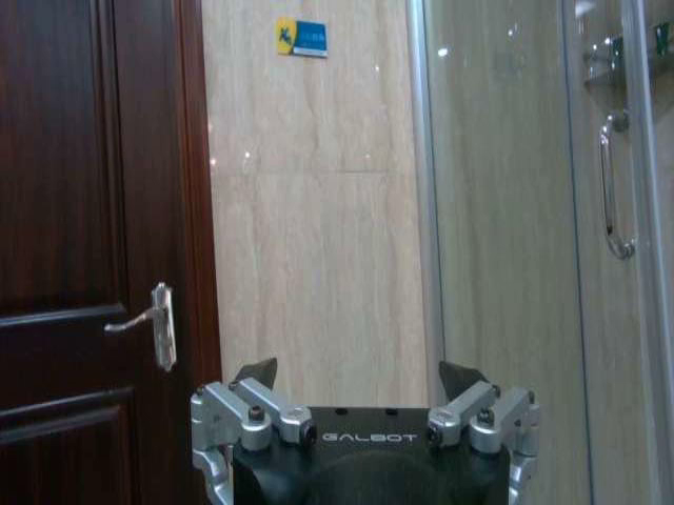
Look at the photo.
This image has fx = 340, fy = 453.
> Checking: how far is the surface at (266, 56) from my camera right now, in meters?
0.764
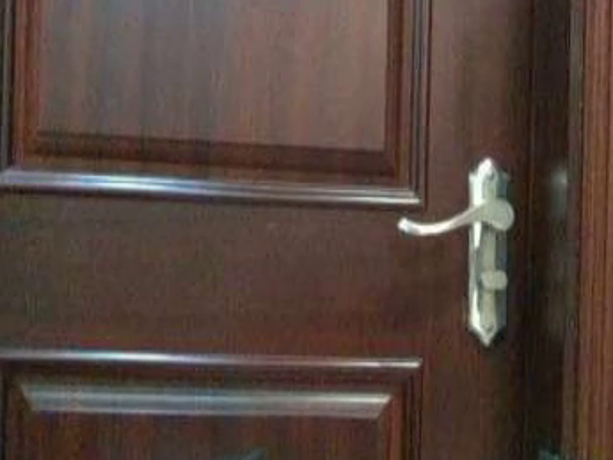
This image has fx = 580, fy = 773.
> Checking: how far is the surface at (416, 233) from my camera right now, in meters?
0.554
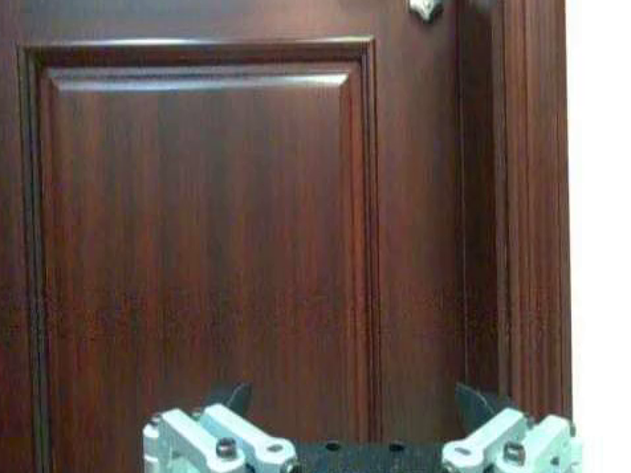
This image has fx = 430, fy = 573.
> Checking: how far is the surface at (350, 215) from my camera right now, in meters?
0.561
